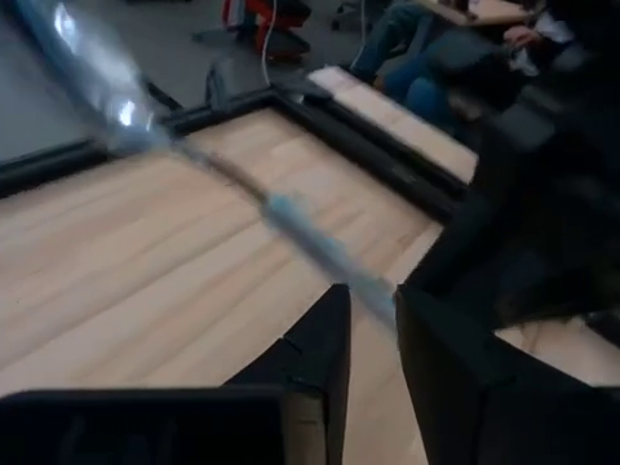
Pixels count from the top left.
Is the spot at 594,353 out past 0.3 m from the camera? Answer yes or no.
Yes.
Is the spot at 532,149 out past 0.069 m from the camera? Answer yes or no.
Yes.
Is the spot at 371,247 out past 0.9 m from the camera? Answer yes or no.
No.
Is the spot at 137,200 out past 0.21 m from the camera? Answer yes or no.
Yes.
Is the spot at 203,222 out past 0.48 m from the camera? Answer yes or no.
No.
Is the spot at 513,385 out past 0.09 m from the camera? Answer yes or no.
No.
